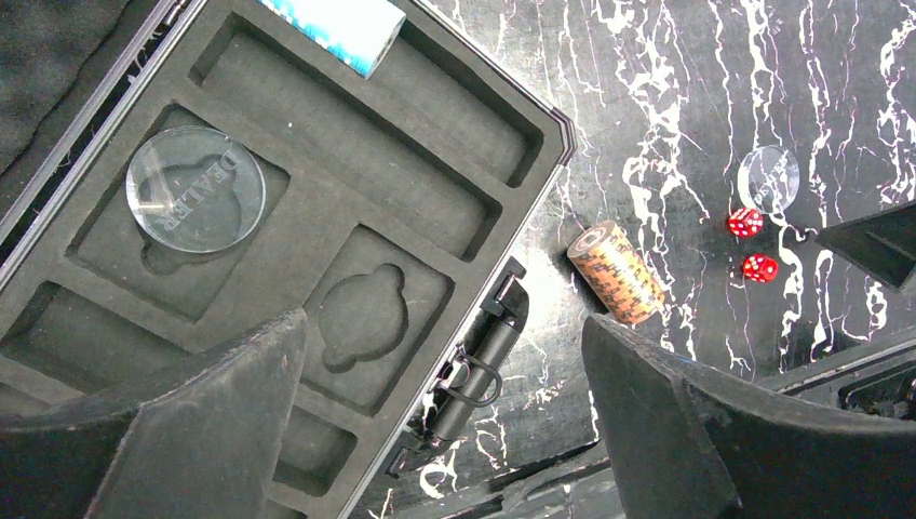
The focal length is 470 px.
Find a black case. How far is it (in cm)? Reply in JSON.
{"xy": [412, 157], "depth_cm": 27.6}
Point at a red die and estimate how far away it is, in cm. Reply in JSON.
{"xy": [745, 221], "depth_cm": 37.5}
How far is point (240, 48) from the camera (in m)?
0.25
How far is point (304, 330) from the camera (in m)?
0.15
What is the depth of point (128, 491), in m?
0.07
